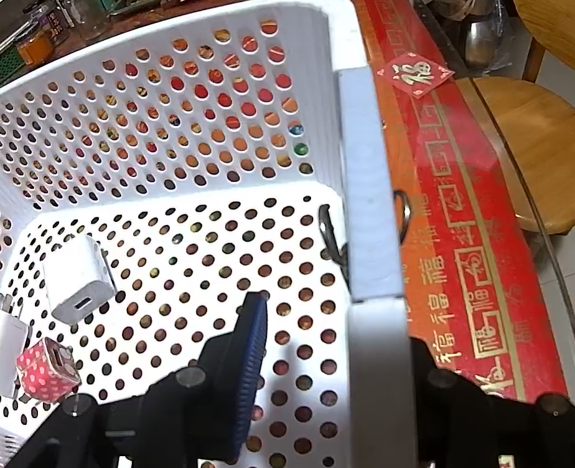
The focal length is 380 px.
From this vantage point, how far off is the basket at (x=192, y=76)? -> From the viewpoint of this photo, the basket at (x=192, y=76) is 183 millimetres away.
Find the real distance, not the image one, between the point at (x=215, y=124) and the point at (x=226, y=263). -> The point at (x=226, y=263) lies at a distance from the point at (x=215, y=124) of about 80 millimetres.
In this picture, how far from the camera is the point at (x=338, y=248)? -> The picture puts the point at (x=338, y=248) at a depth of 205 millimetres.
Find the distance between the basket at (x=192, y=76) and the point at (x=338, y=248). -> distance from the basket at (x=192, y=76) to the point at (x=338, y=248) is roughly 120 millimetres
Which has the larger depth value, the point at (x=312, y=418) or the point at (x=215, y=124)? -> Between the point at (x=312, y=418) and the point at (x=215, y=124), the one lying at greater depth is the point at (x=215, y=124).
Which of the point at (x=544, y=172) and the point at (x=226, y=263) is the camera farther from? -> Checking the point at (x=544, y=172) against the point at (x=226, y=263), the farther from the camera turns out to be the point at (x=544, y=172).
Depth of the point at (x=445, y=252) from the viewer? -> The distance from the camera to the point at (x=445, y=252) comes out to 200 millimetres.
